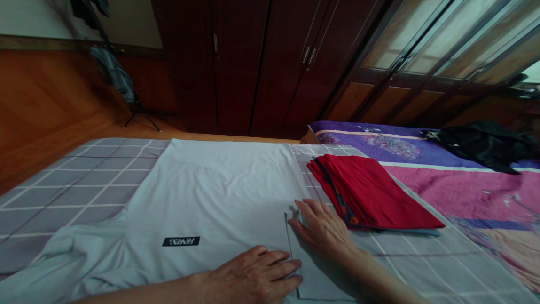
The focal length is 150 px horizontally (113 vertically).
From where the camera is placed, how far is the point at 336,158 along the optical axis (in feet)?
1.584

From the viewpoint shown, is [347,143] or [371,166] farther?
[347,143]

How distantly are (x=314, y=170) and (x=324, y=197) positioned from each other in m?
0.113

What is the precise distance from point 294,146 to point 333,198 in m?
0.274

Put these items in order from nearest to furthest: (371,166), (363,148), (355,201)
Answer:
(355,201)
(371,166)
(363,148)

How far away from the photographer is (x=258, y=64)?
1.185 metres

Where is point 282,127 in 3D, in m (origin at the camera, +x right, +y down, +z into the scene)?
(0.132, -0.359, 1.669)

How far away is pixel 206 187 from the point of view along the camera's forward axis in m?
0.357

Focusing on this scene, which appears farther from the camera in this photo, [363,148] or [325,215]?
[363,148]

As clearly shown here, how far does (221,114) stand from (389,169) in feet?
4.826

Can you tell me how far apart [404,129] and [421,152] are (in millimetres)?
356

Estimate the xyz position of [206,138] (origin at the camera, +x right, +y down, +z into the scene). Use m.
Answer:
(-0.752, -0.211, 1.649)

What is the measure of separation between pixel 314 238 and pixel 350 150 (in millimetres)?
506

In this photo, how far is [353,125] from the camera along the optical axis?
130.9cm

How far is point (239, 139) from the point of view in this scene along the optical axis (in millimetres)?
1718

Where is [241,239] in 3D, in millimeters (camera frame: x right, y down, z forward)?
(-56, 220, 276)

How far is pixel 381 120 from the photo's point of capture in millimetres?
1759

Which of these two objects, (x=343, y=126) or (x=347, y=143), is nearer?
(x=347, y=143)

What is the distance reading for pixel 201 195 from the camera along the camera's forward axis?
335 millimetres

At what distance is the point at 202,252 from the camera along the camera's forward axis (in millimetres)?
246

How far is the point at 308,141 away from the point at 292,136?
21.26 inches

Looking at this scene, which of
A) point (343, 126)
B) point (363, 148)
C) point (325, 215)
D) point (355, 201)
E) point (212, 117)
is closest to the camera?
point (325, 215)

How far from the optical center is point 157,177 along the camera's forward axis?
0.356 meters
